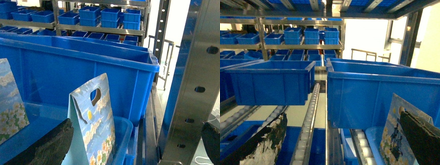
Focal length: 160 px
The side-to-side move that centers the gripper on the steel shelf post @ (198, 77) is 0.082 meters right.
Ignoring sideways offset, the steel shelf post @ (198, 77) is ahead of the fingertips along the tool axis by 0.097 meters.
